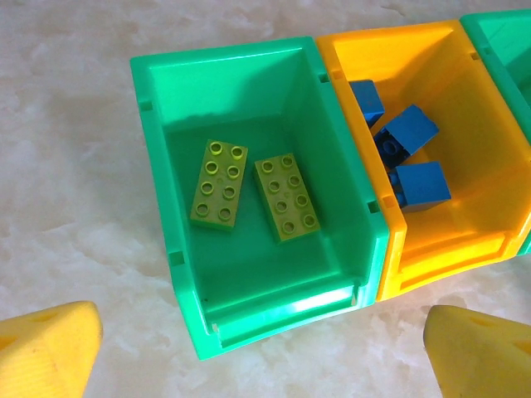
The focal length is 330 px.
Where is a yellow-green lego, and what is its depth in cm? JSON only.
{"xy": [214, 207], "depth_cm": 23.2}
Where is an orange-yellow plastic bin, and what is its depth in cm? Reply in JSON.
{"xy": [426, 65], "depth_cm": 26.9}
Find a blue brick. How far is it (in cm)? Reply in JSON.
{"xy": [410, 130], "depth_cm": 25.9}
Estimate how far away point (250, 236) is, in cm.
24.9
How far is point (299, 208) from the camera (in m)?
0.240
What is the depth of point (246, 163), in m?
0.267
